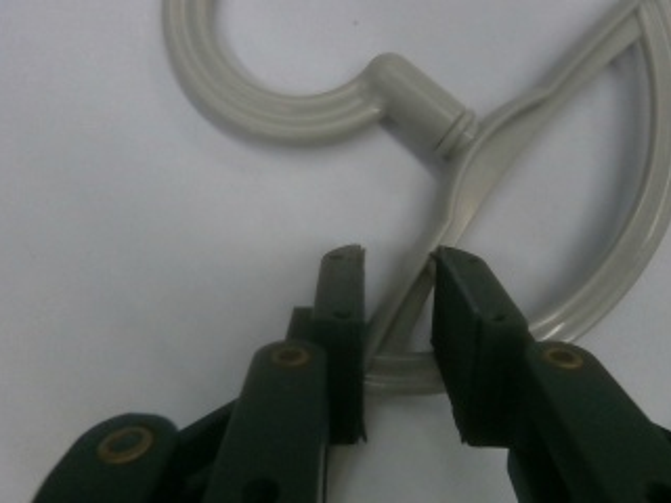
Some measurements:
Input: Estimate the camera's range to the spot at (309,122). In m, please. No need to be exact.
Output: About 0.11 metres
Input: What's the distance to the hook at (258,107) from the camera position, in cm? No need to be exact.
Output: About 11 centimetres
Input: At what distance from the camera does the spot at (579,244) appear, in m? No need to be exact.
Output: About 0.11 metres
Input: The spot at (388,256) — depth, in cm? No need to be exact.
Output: About 11 centimetres
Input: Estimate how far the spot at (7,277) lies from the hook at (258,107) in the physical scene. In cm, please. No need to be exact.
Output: About 7 centimetres
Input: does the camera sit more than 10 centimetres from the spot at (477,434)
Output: Nope
